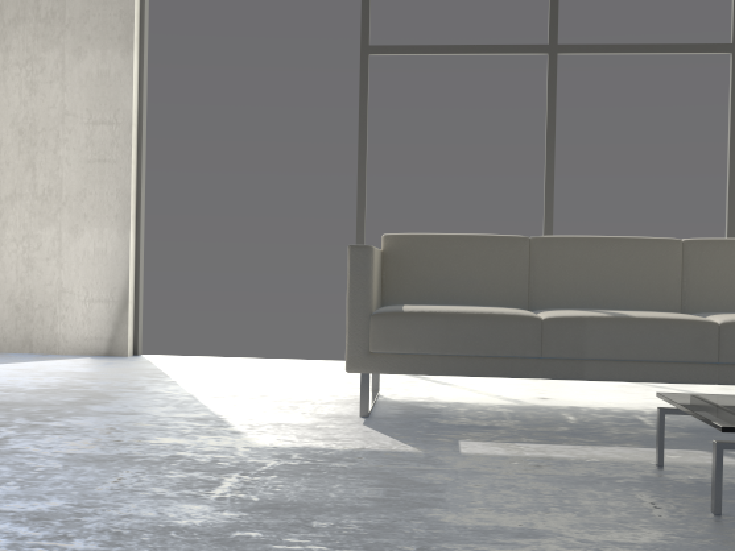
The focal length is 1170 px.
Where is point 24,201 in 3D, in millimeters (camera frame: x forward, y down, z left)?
(6500, -423, 1941)

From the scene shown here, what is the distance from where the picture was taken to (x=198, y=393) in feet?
15.2

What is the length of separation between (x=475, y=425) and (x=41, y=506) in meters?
1.86

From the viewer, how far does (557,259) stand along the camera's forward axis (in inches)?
179

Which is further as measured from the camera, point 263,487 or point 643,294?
point 643,294

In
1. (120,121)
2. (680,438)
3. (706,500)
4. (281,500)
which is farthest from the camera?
(120,121)

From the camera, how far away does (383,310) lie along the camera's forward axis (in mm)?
4025

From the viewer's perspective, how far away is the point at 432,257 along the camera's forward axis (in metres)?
4.58

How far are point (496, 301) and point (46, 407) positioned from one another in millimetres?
1750

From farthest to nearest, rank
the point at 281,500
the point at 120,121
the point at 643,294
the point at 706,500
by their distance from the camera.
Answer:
the point at 120,121 > the point at 643,294 > the point at 706,500 > the point at 281,500

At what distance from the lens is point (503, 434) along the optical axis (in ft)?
12.1

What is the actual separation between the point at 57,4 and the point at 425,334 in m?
3.61

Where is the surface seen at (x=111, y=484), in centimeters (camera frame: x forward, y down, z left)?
(261, 48, 58)

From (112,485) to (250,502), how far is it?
0.35 meters

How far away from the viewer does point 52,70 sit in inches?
256

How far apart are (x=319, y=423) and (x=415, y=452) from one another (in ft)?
2.06

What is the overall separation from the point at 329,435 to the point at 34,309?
11.4ft

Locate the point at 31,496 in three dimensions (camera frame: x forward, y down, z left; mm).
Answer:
(2444, 472, 717)

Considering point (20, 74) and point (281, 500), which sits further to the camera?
point (20, 74)

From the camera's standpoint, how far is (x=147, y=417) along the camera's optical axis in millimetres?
3835

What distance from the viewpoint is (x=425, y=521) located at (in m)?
2.34

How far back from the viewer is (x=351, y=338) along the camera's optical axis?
4.01m
